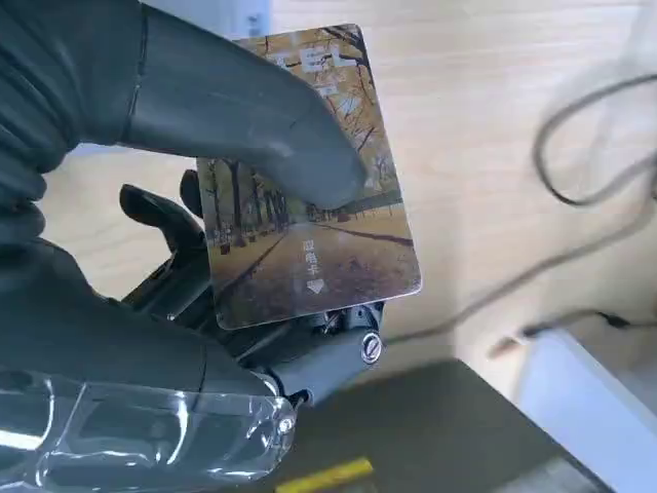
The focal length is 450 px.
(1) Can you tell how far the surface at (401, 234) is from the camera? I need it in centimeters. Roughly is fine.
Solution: 12 cm
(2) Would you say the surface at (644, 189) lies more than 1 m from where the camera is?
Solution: no
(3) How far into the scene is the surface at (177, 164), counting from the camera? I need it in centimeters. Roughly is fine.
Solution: 26 cm
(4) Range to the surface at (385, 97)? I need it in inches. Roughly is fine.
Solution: 11 in
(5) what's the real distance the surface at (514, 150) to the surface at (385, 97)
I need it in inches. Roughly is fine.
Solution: 5 in
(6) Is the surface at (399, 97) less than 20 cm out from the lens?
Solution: no
